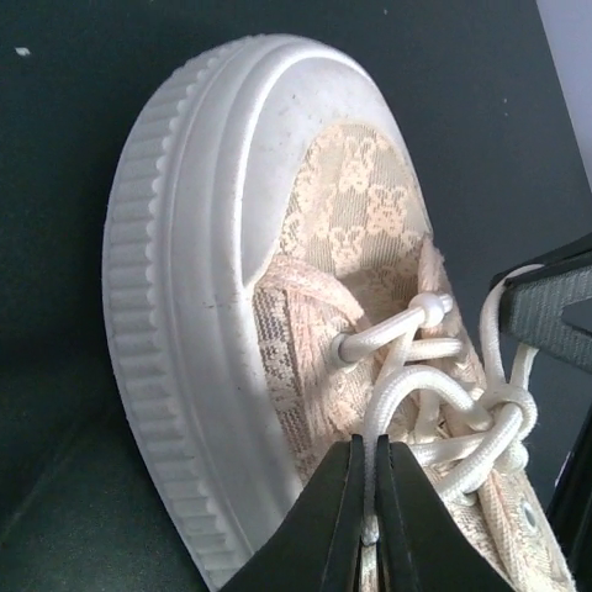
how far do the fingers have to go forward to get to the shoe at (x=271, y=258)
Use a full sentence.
Along where the gripper points, the separation between its tips and the shoe at (x=271, y=258) is 2.0 cm.
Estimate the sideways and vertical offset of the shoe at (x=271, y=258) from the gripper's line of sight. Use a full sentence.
The end effector points straight at the shoe at (x=271, y=258) after shifting 2.0 cm to the left and 3.6 cm up.
